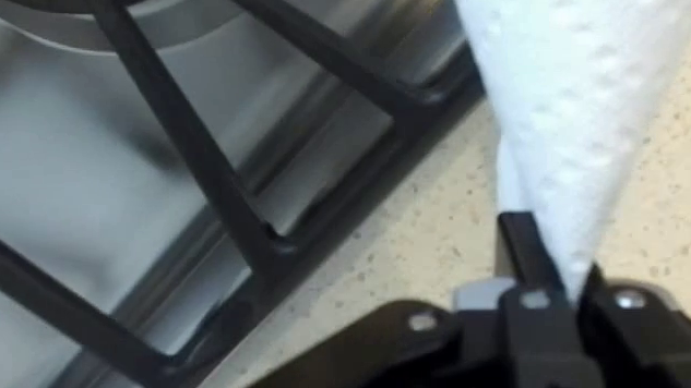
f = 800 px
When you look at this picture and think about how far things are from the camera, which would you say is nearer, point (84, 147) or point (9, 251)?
point (9, 251)
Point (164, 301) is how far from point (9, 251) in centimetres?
7.3 centimetres
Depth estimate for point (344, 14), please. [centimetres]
28.7 centimetres
